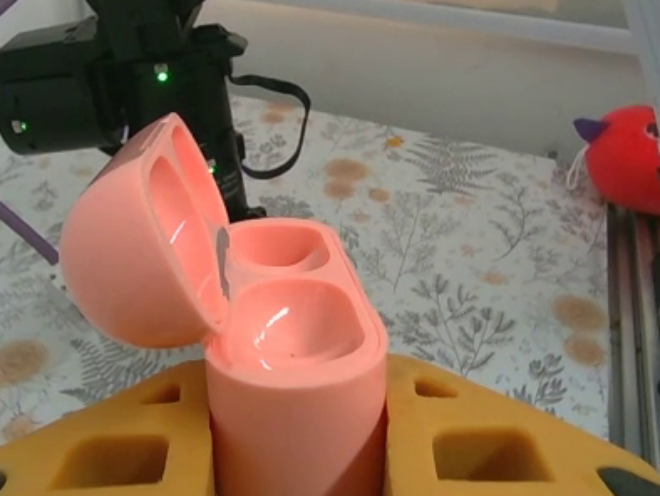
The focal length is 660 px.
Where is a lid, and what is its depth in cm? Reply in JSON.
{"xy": [143, 232], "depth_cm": 6.6}
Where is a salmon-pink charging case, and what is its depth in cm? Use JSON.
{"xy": [161, 273], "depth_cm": 6.6}
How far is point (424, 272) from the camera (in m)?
0.538
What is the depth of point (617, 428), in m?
0.407
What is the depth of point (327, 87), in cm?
90.0
